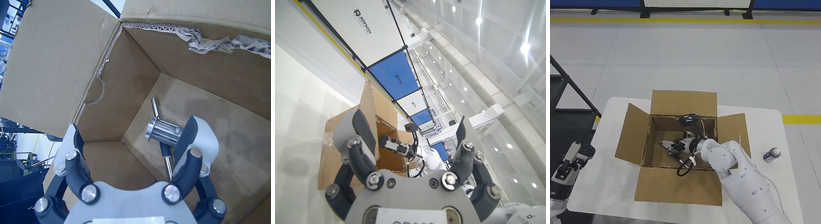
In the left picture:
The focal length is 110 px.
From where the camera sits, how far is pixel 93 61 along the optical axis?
176mm

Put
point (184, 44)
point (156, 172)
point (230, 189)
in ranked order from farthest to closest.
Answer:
point (156, 172)
point (230, 189)
point (184, 44)

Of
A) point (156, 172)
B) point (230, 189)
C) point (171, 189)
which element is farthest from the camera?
point (156, 172)

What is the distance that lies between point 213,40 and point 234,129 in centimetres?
16.5

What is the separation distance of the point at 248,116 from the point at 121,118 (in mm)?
247

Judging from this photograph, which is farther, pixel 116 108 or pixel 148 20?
pixel 116 108

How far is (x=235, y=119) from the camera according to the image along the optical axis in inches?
7.26

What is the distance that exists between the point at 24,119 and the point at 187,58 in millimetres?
274

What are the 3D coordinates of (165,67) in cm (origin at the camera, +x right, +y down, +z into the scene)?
(6.2, -9.1, 22.7)

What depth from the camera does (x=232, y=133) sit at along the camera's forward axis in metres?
0.183

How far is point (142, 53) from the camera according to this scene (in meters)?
0.213

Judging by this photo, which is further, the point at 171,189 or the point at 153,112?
the point at 153,112

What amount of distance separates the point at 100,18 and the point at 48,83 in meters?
0.128

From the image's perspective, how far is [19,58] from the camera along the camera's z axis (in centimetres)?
15.3

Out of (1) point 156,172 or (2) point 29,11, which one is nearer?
(2) point 29,11

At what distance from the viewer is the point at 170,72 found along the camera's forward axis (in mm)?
237

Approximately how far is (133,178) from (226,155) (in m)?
0.177

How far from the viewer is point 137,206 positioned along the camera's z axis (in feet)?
0.184

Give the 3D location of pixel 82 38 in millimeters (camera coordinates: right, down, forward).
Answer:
(-80, -110, 161)

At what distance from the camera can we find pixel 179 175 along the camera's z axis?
67 mm

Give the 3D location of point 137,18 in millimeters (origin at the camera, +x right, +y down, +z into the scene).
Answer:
(2, -120, 137)

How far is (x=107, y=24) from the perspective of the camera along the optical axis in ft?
0.530

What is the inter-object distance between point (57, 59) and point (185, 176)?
0.705 ft
